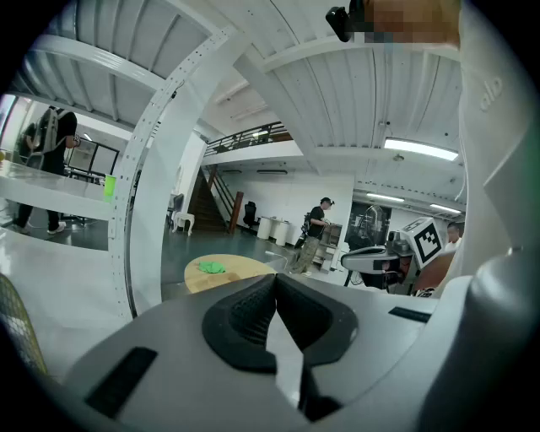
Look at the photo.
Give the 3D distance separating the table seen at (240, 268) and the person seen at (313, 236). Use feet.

6.8

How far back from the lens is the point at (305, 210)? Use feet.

13.1

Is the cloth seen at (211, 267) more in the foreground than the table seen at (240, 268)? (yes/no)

yes

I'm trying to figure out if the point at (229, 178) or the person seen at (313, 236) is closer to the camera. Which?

person seen at (313, 236)

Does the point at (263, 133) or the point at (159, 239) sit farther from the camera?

point at (263, 133)

